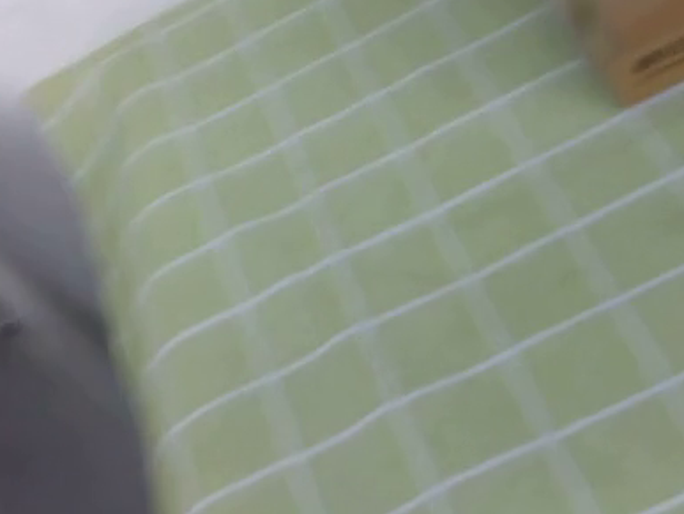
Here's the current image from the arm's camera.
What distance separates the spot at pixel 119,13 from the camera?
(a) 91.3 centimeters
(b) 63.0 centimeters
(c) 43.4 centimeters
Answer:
(b)
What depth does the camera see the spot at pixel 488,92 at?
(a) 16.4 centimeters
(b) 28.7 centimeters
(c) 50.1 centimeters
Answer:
(c)
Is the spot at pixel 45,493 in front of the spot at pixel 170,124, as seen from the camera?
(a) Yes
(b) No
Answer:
(b)
